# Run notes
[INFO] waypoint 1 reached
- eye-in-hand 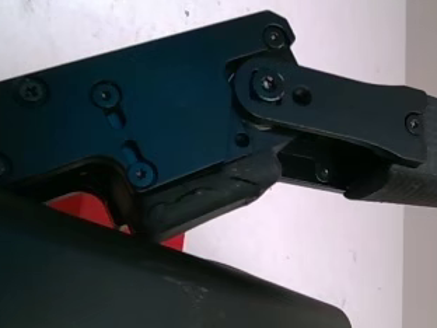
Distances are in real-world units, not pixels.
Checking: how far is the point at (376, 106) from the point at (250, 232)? 25.5 cm
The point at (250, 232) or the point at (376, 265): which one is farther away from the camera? the point at (376, 265)
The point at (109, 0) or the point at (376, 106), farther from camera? the point at (109, 0)
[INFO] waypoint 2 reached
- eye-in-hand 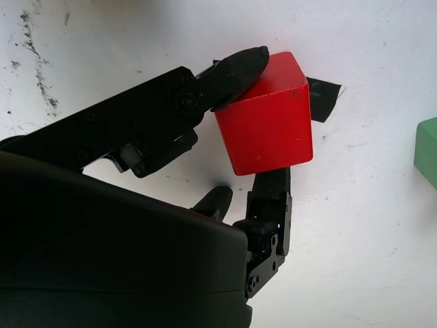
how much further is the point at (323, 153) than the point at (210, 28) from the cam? 6.6 cm
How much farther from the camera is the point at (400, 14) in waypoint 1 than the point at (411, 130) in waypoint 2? 59.4 cm
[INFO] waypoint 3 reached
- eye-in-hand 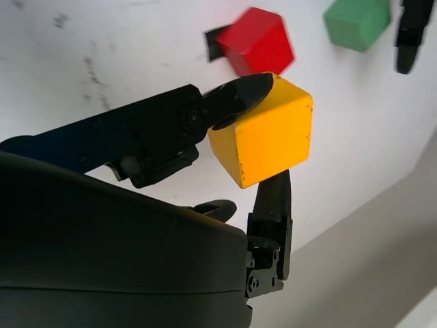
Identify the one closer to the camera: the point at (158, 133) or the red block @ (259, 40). the point at (158, 133)
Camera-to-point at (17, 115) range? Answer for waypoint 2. 18.1 cm
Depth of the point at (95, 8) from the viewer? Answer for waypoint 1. 23.7 cm
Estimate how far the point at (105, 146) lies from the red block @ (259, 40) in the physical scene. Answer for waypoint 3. 18.8 cm
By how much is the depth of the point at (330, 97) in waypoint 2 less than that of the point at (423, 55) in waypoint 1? 73.5 cm
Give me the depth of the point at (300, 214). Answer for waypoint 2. 26.9 cm
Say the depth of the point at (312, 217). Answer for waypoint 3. 63.1 cm
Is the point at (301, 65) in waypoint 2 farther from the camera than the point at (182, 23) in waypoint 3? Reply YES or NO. NO
